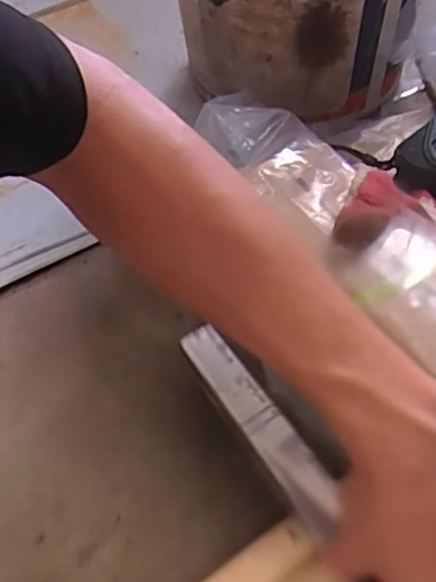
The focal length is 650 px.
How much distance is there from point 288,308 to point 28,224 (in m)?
0.405

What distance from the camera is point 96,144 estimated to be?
0.970 feet

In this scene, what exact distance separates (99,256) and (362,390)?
1.153ft

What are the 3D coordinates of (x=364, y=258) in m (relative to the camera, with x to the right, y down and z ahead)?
(0.102, -0.023, 0.456)

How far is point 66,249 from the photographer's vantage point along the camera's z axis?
0.647 m

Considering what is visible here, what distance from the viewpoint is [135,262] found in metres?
0.339

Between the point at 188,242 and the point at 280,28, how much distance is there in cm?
38.3

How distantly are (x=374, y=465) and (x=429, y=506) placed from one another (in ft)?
0.113

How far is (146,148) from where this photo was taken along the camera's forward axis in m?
0.297

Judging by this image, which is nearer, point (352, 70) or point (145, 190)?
point (145, 190)

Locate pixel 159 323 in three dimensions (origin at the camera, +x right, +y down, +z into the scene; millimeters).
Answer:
(-60, 32, 665)

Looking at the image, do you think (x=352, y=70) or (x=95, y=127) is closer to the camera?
(x=95, y=127)

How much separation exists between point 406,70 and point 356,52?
57mm

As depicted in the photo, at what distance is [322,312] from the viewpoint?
0.372 m

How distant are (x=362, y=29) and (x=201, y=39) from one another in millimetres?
165

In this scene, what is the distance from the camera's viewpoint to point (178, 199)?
302 millimetres

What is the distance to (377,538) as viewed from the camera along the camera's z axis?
368 mm

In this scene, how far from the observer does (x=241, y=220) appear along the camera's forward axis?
316 mm

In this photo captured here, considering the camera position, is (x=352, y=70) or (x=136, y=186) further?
(x=352, y=70)

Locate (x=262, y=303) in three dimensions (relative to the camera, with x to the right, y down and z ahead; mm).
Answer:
(23, 6, 343)

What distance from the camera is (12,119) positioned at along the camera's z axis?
0.876ft
